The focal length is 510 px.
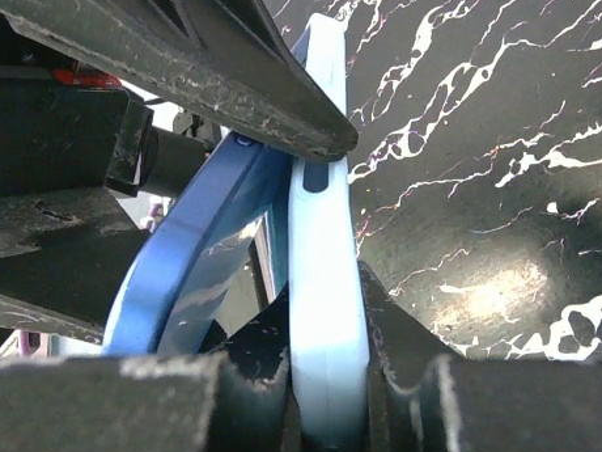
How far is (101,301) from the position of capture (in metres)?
0.146

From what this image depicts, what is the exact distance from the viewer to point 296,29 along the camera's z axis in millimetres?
462

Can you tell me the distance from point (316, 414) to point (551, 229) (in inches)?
8.65

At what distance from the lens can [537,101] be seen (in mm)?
275

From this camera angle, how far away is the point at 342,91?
0.133 meters

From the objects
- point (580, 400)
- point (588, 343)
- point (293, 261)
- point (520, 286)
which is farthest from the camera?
point (520, 286)

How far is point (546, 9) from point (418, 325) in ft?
0.868

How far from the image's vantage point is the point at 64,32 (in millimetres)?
92

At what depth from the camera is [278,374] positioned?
7.3 centimetres

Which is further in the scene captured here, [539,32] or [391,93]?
[391,93]

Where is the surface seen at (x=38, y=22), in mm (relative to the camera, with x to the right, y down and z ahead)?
(-46, -36, 91)

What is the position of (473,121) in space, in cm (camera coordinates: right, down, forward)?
(10.6, -6.4, 30.5)

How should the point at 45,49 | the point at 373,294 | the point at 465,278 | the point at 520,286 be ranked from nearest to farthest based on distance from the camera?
the point at 373,294 → the point at 45,49 → the point at 520,286 → the point at 465,278

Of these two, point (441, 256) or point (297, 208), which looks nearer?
point (297, 208)

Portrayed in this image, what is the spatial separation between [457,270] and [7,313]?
229mm

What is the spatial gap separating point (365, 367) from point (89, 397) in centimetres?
4.9

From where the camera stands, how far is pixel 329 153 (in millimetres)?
103

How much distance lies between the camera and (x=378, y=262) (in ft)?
1.116

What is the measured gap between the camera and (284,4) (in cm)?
48.5

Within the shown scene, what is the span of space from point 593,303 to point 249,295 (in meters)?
0.270

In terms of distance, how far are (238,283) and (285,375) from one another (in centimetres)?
37.6

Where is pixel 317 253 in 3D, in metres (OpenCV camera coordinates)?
(0.003, 0.005, 0.090)

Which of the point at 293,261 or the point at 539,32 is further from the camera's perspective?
the point at 539,32
